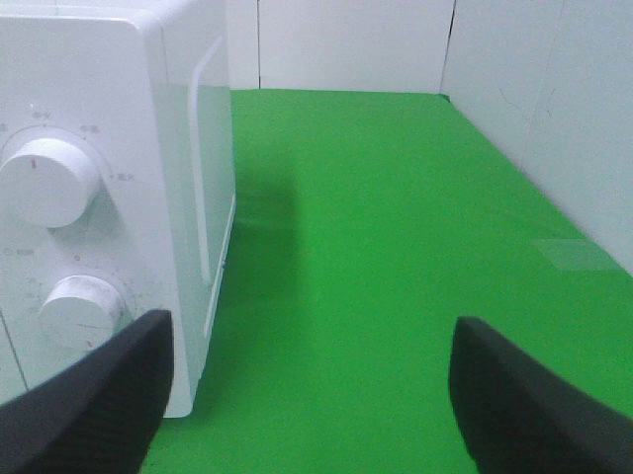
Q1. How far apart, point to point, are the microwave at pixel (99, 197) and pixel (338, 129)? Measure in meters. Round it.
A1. 0.64 m

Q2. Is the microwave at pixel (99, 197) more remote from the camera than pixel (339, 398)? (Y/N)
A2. N

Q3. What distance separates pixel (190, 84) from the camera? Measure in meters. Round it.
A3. I'd say 0.29 m.

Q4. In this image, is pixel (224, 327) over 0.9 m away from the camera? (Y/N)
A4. N

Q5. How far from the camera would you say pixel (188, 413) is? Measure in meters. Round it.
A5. Close to 0.31 m.

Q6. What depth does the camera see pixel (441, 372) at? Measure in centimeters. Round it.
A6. 37 cm, roughly.

